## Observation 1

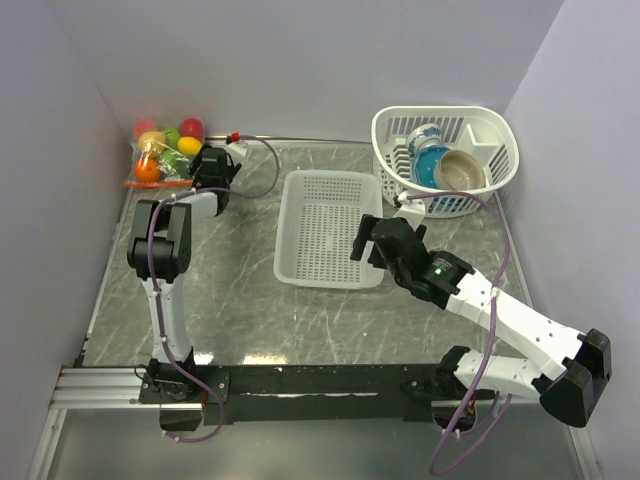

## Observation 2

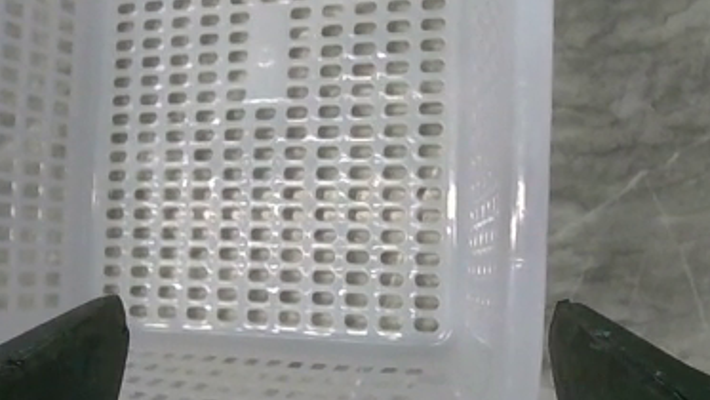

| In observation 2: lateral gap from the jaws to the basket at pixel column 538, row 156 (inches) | 2.2 right |
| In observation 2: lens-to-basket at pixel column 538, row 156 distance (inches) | 8.6 |
